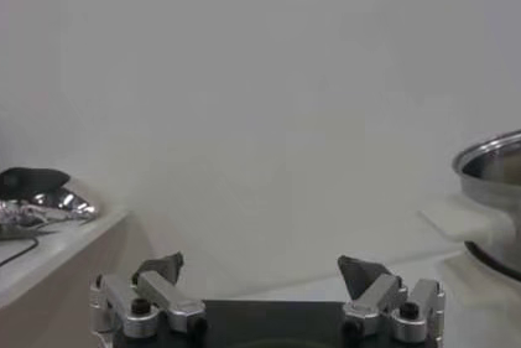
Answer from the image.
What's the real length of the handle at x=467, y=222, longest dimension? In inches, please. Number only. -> 2.8
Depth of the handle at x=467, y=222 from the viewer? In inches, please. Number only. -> 12.2
